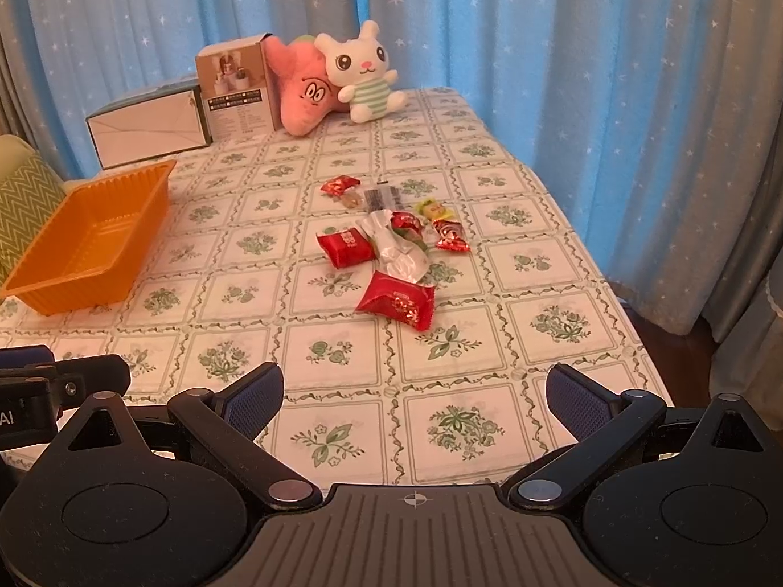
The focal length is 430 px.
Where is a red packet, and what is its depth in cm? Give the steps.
Position in the image: (398, 299)
Edges: (366, 290), (433, 311)
Apparent size = sqrt((433 - 366)^2 + (311 - 290)^2) = 70 px
Physical size: about 6.2 cm
Depth = focal length * physical size / apparent size = 430 * 6.2 / 70 = 38.1 cm
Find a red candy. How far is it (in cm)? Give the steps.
Position in the image: (347, 248)
Edges: (342, 230), (350, 265)
Apparent size = sqrt((350 - 342)^2 + (265 - 230)^2) = 36 px
Physical size: about 3.8 cm
Depth = focal length * physical size / apparent size = 430 * 3.8 / 36 = 45.4 cm
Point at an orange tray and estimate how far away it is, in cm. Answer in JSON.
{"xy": [85, 261], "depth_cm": 49.3}
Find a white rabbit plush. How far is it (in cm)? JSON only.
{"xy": [357, 63], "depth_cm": 69.8}
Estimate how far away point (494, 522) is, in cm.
5.0
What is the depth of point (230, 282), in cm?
44.0
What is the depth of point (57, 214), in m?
0.482
